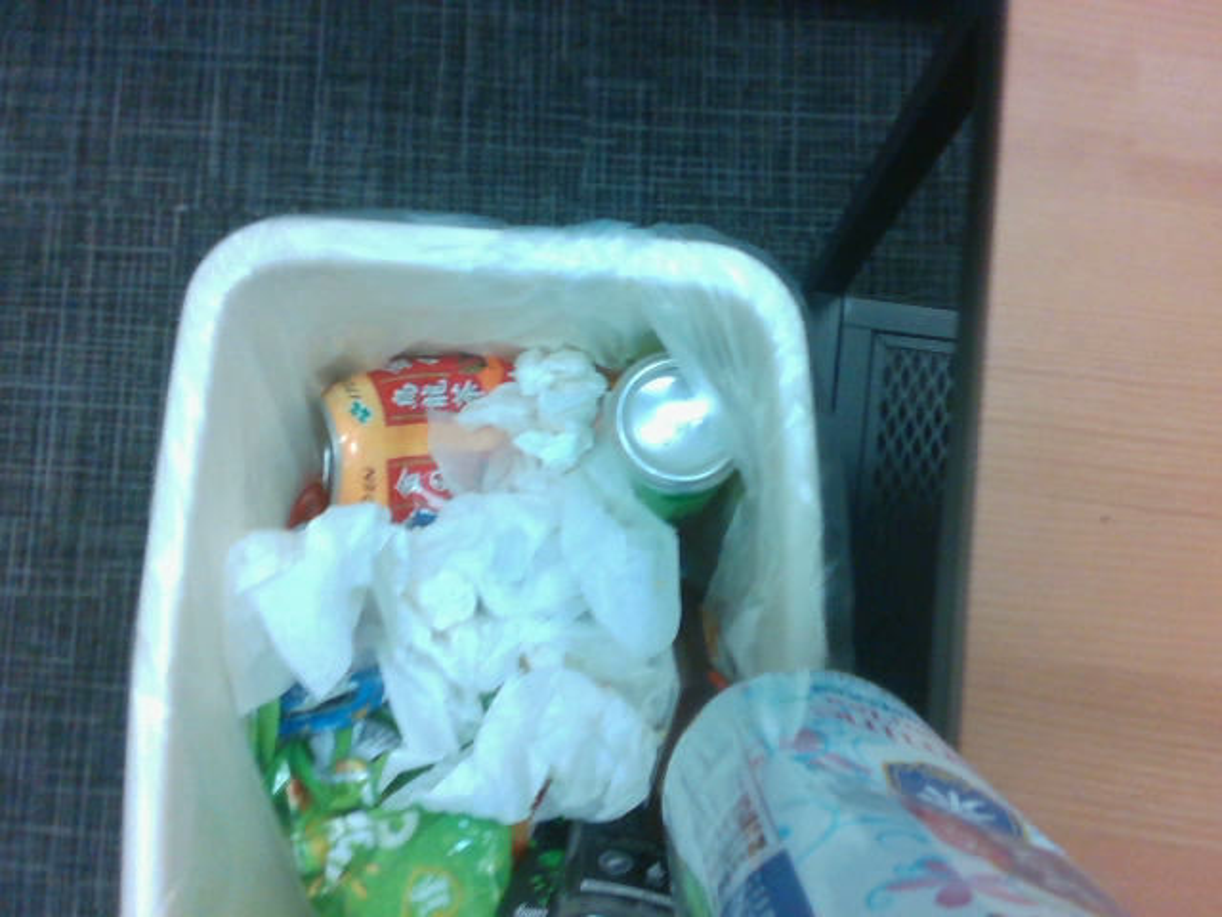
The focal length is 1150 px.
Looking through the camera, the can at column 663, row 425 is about 440 millimeters away.
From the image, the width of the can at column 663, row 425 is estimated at 40 millimeters.
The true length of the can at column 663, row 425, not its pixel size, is 65 millimeters.
